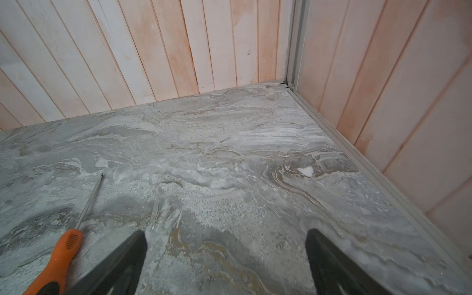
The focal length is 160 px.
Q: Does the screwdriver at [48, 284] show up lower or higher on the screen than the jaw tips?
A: lower
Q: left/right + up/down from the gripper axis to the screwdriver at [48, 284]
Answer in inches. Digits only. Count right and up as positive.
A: (-6.8, -3.9)
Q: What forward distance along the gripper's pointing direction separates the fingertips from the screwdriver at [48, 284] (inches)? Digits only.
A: 1.0
